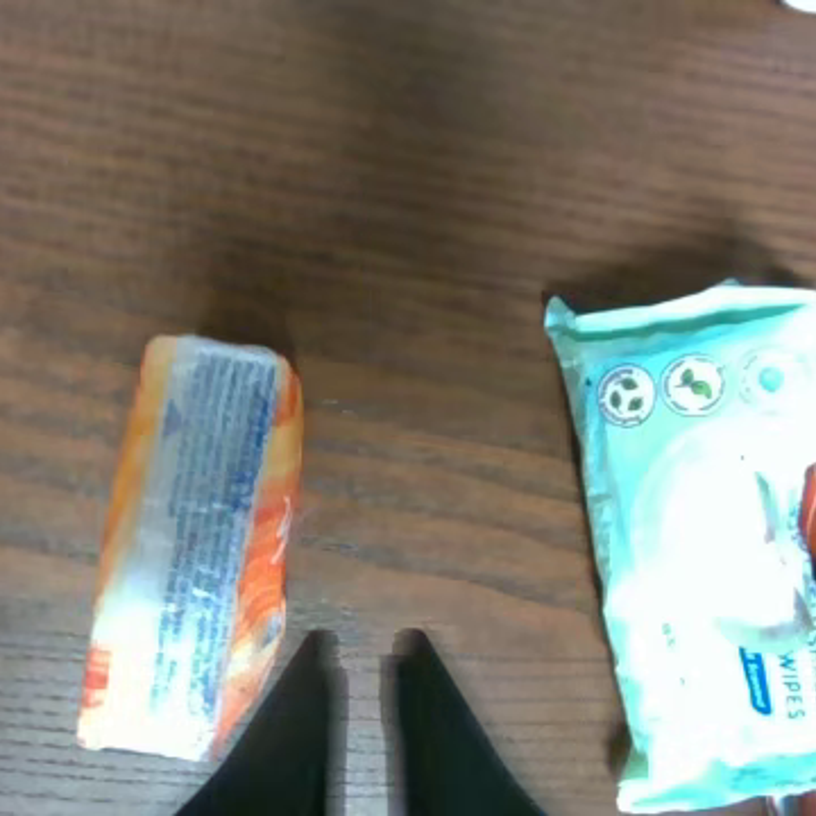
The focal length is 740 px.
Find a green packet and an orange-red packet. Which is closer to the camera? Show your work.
Green packet: pixel (724, 381), depth: about 15.5 cm
Orange-red packet: pixel (205, 490), depth: about 12.6 cm
Depths: 12.6 < 15.5
Closer: orange-red packet
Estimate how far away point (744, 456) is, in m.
0.153
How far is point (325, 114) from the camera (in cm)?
18.6
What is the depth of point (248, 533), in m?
0.127
